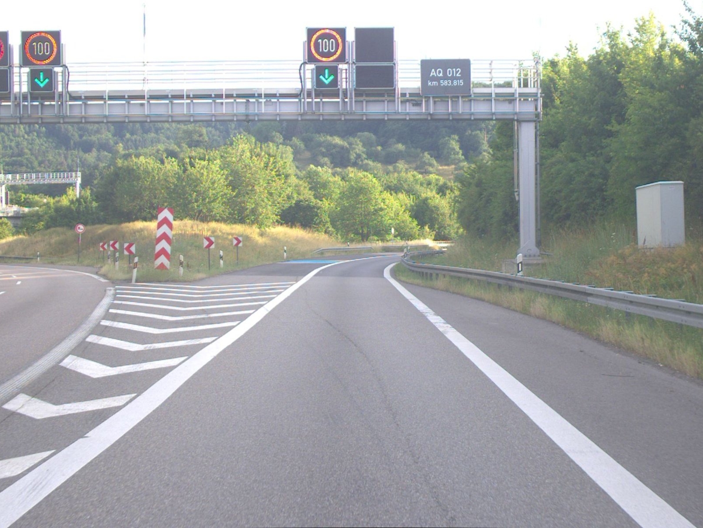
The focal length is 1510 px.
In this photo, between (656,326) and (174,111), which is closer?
(656,326)

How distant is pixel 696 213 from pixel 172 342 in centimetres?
2447

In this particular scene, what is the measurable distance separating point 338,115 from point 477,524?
146 feet

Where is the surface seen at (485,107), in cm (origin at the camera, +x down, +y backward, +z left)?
(-540, -5224, -467)

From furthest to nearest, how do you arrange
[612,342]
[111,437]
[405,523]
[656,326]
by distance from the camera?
[612,342] → [656,326] → [111,437] → [405,523]

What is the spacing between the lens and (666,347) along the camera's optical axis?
67.7ft

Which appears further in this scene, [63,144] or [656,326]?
[63,144]

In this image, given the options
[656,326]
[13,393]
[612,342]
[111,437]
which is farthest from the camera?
[612,342]

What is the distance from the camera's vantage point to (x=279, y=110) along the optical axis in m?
52.4

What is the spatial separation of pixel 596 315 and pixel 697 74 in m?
20.1

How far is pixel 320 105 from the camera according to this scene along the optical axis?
2055 inches

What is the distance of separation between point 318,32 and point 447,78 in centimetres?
472

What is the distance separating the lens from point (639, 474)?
10.3 metres

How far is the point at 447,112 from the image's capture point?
171 ft

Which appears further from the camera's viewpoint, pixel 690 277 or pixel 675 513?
pixel 690 277

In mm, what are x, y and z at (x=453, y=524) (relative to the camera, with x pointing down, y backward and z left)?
(1436, -8370, -568)

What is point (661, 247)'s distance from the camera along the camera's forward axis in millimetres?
36592

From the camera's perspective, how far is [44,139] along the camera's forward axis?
5217 cm

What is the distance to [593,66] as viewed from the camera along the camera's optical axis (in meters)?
71.0

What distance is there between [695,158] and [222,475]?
3728cm

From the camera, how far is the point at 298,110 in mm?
52395

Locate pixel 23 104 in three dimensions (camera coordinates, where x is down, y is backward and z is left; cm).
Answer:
(-549, -5229, 1139)

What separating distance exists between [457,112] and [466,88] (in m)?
0.91
